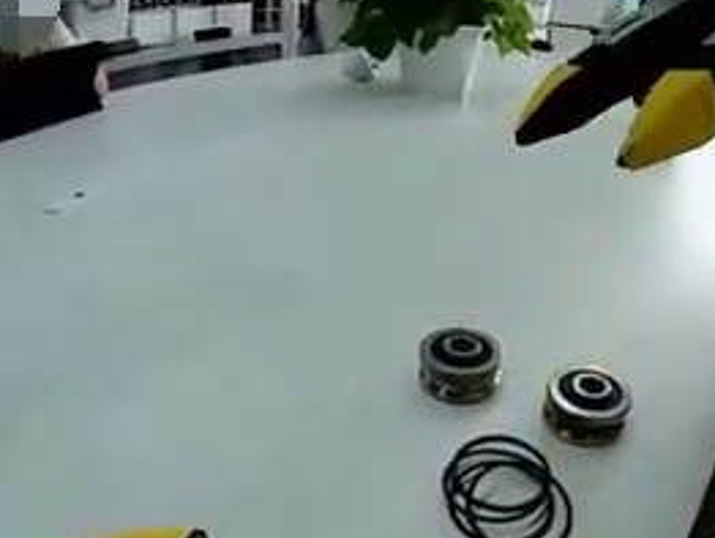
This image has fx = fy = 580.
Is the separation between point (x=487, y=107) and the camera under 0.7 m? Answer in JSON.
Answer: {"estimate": false}
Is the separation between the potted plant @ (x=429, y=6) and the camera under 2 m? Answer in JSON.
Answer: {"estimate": true}
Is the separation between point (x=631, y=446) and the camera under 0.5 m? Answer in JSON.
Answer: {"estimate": true}
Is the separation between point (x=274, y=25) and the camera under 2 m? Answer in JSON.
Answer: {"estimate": false}
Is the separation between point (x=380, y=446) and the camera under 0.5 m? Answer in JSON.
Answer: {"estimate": true}
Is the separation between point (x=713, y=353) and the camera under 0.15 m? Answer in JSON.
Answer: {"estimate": false}
